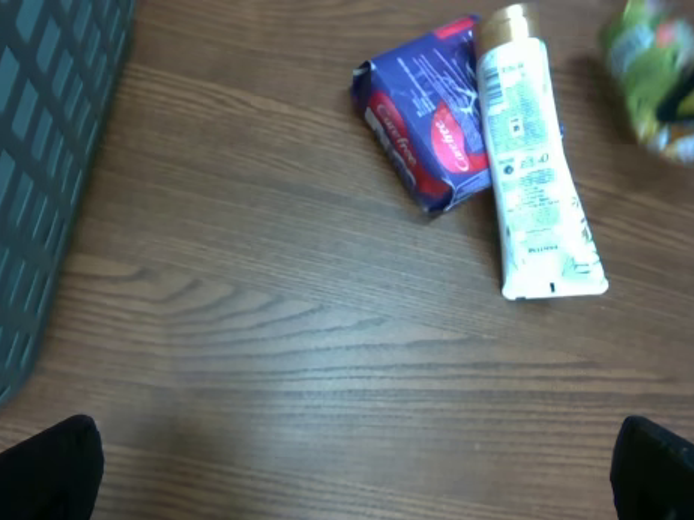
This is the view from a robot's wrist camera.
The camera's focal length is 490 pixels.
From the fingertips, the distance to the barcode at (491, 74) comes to 13 in.
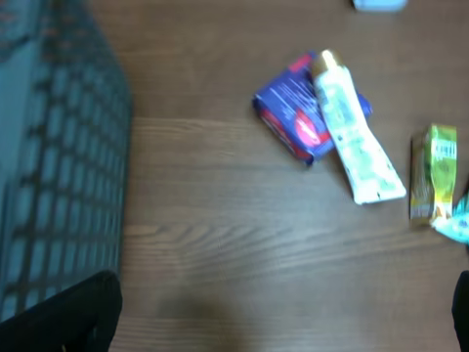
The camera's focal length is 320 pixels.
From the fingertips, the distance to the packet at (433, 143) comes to 16 in.
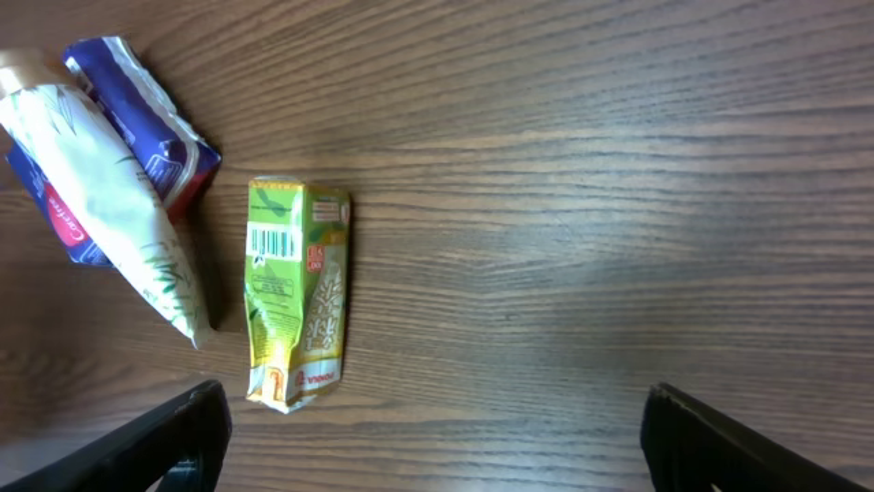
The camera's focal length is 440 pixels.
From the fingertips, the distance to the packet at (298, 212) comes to 7 in.
